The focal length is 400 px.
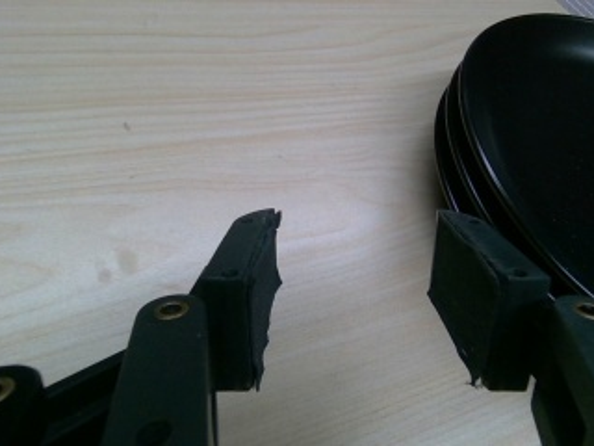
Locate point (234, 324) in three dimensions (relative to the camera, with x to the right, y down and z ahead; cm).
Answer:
(-1.2, 1.9, 7.7)

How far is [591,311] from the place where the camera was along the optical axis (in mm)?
67

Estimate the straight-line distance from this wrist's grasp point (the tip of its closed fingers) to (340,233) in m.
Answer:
0.07

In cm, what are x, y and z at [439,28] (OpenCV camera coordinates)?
(10.3, -14.1, 28.5)

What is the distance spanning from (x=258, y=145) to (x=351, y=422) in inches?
4.99

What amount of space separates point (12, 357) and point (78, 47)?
153 mm

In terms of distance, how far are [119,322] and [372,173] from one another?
12.9cm

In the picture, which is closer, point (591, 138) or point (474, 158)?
point (474, 158)

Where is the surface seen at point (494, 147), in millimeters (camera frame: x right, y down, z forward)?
(83, -32, 163)

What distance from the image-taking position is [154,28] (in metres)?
0.23

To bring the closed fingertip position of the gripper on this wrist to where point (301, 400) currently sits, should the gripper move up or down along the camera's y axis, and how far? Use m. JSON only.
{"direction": "down", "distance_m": 0.054}

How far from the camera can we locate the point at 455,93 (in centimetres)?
17.5

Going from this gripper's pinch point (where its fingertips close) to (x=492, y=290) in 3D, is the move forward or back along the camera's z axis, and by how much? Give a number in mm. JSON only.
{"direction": "back", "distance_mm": 39}

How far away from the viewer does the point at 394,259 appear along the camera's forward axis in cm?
17.6

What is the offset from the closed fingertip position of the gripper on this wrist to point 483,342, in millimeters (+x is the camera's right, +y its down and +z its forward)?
(19, 16, -36)

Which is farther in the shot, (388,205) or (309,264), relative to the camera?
(388,205)

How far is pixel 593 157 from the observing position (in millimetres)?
190

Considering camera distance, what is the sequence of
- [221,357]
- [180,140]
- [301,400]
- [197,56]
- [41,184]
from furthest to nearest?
1. [197,56]
2. [180,140]
3. [41,184]
4. [301,400]
5. [221,357]

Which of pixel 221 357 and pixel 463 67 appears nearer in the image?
pixel 221 357

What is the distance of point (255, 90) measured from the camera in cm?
21.6

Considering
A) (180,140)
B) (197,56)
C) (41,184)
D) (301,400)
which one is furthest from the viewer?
(197,56)

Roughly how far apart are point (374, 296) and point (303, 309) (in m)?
0.03

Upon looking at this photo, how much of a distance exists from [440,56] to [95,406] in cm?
27.8

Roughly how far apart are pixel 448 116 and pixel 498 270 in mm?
120

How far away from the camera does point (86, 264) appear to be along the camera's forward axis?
0.15 metres

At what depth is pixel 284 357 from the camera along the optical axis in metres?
0.15

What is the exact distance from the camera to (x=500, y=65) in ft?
0.65
